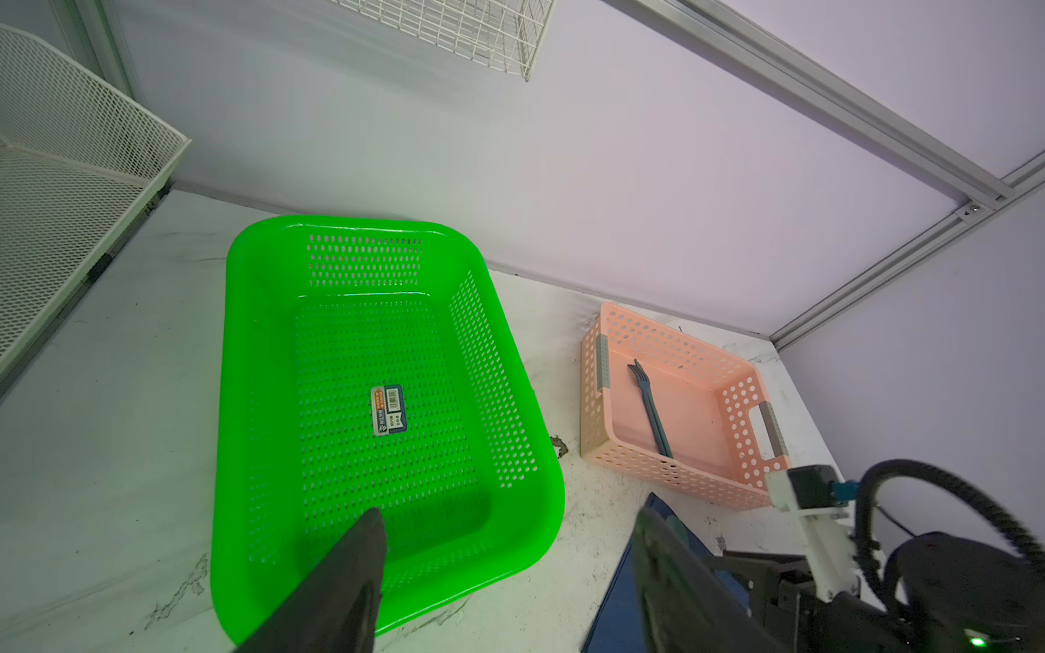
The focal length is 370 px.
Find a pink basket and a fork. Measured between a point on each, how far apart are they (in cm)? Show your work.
Pink basket: at (678, 481), depth ~ 47.6 cm
Fork: at (650, 402), depth ~ 57.2 cm
Difference in the image plane ~ 7.6 cm
Depth difference = 57.2 - 47.6 = 9.6 cm
Distance = sqrt(difference in the image plane**2 + depth difference**2) = sqrt(7.6**2 + 9.6**2) = 12.2 cm
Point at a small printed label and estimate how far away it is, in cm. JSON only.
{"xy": [388, 410], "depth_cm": 41.5}
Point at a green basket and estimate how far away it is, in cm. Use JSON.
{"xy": [505, 341], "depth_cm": 41.2}
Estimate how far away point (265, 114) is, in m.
0.446
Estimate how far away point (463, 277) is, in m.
0.479
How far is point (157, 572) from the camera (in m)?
0.285
